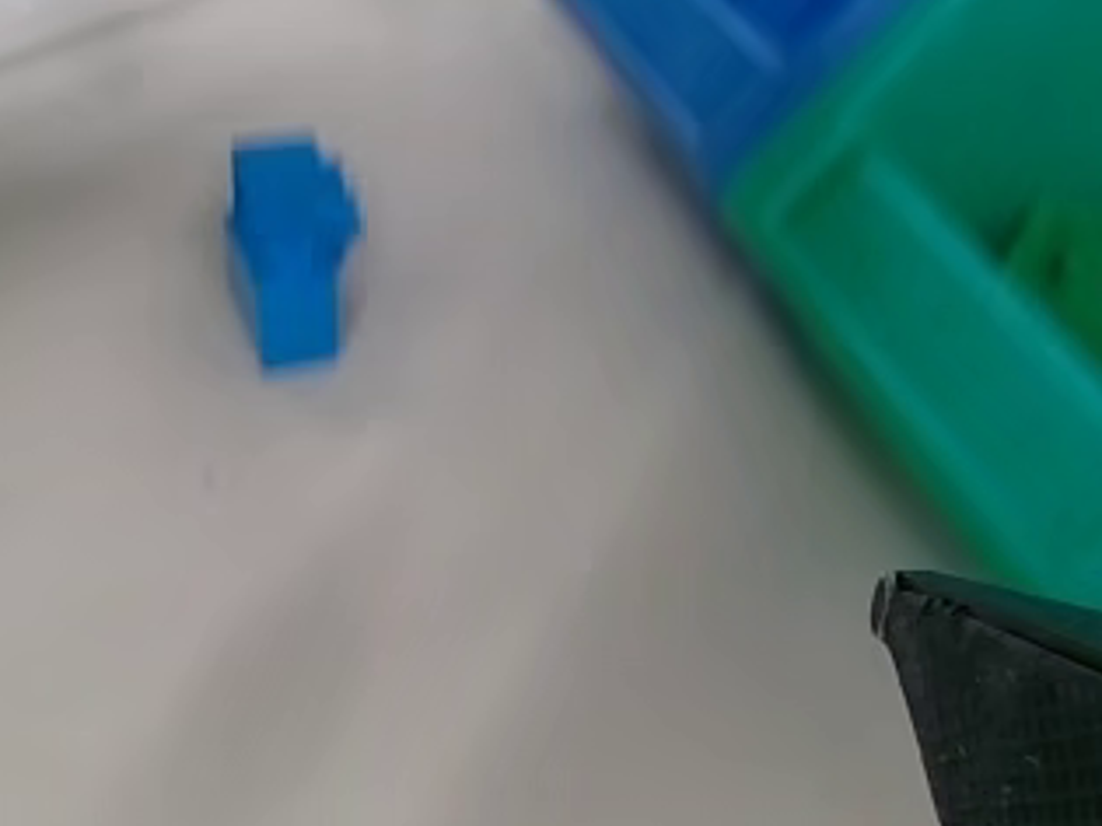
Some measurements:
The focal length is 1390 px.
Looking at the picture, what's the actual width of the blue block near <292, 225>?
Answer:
Roughly 2.3 cm.
